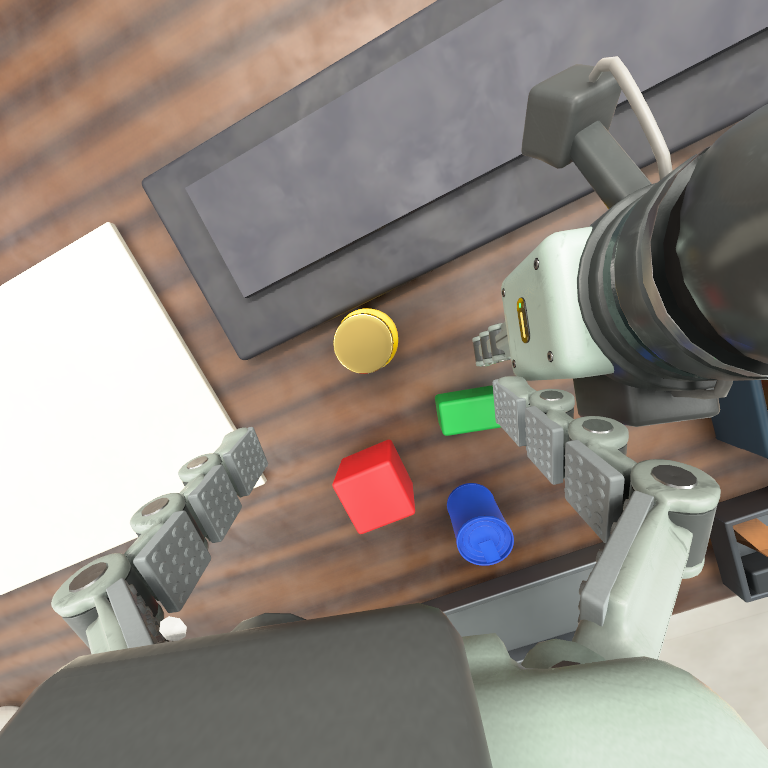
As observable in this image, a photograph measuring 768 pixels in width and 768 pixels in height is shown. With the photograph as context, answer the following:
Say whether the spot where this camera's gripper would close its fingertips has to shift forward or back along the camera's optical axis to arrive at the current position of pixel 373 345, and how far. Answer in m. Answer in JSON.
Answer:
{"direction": "forward", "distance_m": 0.092}

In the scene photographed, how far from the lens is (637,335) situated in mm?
88

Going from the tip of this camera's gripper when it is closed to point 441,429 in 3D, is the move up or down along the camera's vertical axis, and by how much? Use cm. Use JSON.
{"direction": "down", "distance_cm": 2.6}

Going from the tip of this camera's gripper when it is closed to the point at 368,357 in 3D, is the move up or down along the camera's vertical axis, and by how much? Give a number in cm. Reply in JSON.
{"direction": "up", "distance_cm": 4.0}

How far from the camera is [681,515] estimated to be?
0.065 metres

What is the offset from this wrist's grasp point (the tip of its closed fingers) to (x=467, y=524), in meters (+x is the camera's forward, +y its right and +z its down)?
(0.138, 0.082, 0.113)

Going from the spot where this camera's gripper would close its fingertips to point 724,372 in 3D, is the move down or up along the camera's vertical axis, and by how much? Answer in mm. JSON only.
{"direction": "up", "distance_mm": 22}

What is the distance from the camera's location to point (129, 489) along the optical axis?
352 millimetres

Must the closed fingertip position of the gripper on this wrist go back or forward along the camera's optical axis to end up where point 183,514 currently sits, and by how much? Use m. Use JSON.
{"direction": "back", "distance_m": 0.052}

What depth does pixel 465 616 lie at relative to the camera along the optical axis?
374mm

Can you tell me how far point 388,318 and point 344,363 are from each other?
0.058 metres

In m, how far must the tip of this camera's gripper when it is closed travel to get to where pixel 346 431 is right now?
0.192

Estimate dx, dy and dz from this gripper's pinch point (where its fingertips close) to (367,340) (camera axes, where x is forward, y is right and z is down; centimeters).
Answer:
(9.1, -0.9, -5.3)

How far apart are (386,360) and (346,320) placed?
44 mm

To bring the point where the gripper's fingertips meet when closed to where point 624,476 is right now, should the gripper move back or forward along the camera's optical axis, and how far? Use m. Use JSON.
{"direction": "back", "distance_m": 0.069}

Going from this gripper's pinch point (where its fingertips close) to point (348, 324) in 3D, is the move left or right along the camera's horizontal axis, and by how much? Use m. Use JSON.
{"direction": "left", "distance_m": 0.024}

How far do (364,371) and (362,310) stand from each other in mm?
57

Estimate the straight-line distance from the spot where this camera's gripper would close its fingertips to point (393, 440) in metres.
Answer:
0.192

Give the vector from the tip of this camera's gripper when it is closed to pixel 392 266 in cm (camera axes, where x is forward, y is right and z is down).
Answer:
(12.9, 1.1, -12.6)

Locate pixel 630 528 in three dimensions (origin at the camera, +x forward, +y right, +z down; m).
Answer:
(0.061, 0.049, 0.029)
